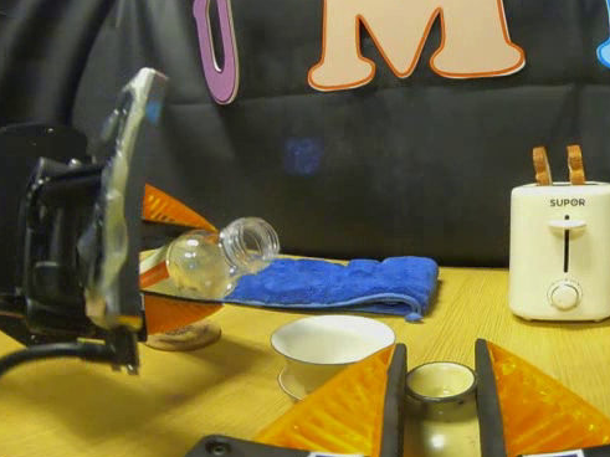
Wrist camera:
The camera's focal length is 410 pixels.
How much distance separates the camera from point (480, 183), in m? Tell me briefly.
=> Point (480, 183) is at a depth of 0.602 metres.
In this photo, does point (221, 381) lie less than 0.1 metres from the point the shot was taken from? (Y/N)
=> N
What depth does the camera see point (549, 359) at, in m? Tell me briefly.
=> The distance from the camera to point (549, 359) is 0.296 metres.
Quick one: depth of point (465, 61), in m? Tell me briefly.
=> Point (465, 61) is at a depth of 0.557 metres.
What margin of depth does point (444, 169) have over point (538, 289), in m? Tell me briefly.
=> Point (444, 169) is farther from the camera than point (538, 289) by 0.259 metres.
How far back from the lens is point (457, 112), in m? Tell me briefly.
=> The distance from the camera to point (457, 112) is 0.587 metres.
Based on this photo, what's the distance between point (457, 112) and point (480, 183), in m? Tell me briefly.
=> Taking depth into account, point (457, 112) and point (480, 183) are 0.141 metres apart.
